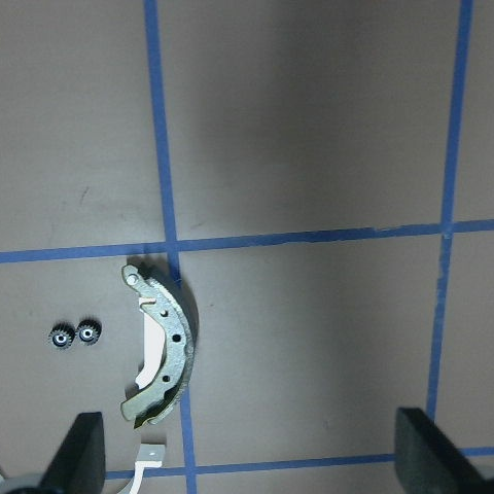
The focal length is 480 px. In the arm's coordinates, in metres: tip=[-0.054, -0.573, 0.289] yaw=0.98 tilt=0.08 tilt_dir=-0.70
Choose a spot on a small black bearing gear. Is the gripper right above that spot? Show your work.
Small black bearing gear: pixel (61, 337)
Where the gripper would land: (227, 251)
Offset right in the picture ≈ -0.161 m
Offset up in the picture ≈ -0.078 m
Picture right, in the arm's axes = (cos(yaw), sin(yaw)) = (cos(0.98), sin(0.98)) = (0.557, 0.830)
Picture up, in the arm's axes = (-sin(yaw), cos(yaw)) = (-0.830, 0.557)
Move = offset right × picture right + offset up × picture up = -0.161 × (0.557, 0.830) + (-0.078) × (-0.830, 0.557) = (-0.025, -0.177) m
Goal = tip + move = (-0.054, -0.573) + (-0.025, -0.177) = (-0.079, -0.750) m
Length of the move = √((-0.025)² + (-0.177)²) = 0.179 m
Lined up (within 0.02 m)? 0.179 ≥ 0.02, so no
